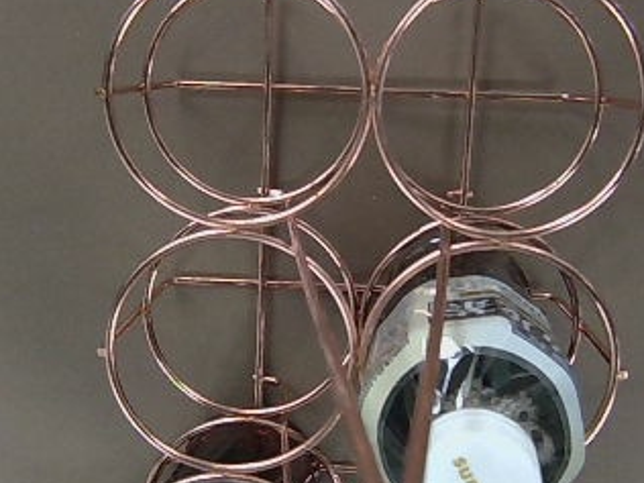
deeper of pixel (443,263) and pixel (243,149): pixel (243,149)
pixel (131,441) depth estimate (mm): 448
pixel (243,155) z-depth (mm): 427
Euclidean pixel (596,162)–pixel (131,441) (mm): 250
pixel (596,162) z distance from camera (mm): 423
